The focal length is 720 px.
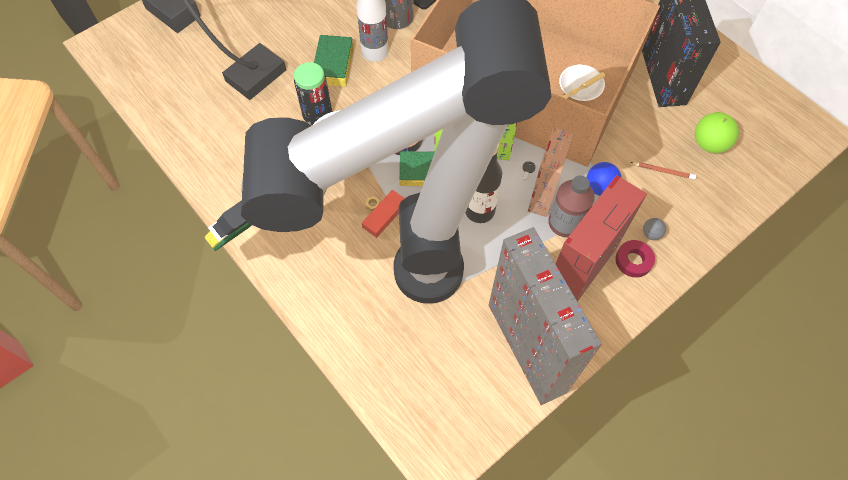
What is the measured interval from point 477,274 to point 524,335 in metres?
0.211

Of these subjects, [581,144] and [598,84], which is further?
[598,84]

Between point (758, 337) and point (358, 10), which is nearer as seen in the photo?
point (358, 10)

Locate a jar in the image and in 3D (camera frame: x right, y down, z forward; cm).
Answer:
(312,91), at (-21.6, -28.8, 138.9)

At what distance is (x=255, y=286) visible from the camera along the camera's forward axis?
52.47 inches

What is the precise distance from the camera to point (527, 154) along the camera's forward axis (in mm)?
1462

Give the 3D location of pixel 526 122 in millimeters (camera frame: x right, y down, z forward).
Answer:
(203, -233, 1421)

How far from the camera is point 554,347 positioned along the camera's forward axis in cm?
103.7

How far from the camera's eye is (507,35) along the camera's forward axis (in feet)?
2.546

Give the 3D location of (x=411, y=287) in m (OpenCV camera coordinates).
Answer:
(-0.023, 0.086, 1.293)

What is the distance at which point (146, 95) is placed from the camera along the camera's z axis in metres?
1.526

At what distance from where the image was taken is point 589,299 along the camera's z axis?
4.337 ft

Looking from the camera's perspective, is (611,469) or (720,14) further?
(720,14)

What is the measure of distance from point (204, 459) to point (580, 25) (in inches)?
53.64

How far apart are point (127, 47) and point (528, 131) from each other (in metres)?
0.901

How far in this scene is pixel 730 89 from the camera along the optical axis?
5.043ft

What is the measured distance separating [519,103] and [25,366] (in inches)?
64.12

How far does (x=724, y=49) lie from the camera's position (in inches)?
62.44
